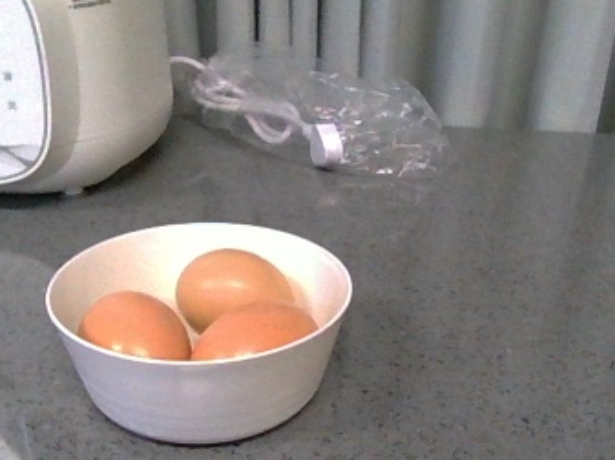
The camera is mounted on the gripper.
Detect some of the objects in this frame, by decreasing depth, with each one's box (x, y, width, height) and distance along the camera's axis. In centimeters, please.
clear plastic bag: [172, 44, 277, 133]; 62.3 cm
white power cord: [170, 57, 173, 111]; 60.2 cm
brown egg: [175, 248, 119, 84]; 30.4 cm
brown egg: [77, 290, 113, 70]; 26.8 cm
brown egg: [190, 301, 128, 60]; 26.2 cm
white bowl: [46, 223, 306, 221]; 25.2 cm

